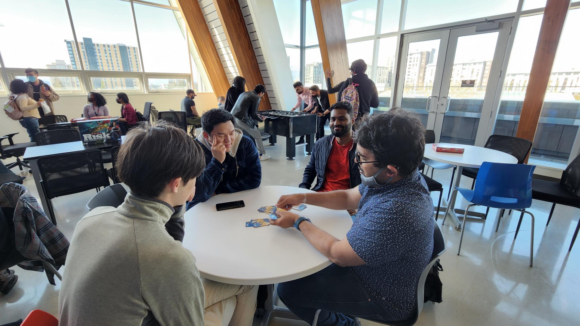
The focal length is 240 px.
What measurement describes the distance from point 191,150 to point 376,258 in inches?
31.1

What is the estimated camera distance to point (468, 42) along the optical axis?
14.6ft

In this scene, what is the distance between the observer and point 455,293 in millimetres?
1766

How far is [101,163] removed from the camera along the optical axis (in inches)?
99.7

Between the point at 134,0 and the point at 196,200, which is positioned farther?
the point at 134,0

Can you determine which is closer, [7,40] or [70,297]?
[70,297]

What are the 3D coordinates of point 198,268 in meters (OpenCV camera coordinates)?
(-0.37, 0.43, 1.00)

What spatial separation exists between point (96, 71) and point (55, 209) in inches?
195

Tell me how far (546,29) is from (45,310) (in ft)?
20.1

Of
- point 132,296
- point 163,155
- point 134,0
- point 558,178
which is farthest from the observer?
point 134,0

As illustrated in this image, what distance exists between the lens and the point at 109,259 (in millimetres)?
643

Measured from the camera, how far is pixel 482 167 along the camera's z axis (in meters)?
2.03

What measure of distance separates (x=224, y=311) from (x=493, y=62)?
549 centimetres

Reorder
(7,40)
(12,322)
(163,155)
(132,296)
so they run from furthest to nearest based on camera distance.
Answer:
(7,40)
(12,322)
(163,155)
(132,296)

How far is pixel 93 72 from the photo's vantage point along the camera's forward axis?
6.29 meters

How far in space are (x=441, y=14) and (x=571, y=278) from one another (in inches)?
184

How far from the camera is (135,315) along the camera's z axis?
67cm

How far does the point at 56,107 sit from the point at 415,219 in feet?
26.2

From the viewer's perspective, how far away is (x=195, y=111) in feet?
21.7

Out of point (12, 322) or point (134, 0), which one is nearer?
point (12, 322)

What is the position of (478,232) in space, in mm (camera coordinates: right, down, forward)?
(1933, 712, 2502)

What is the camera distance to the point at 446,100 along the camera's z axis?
15.9 feet

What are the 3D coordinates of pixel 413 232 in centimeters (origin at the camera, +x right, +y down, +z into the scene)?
(46, 26, 90)
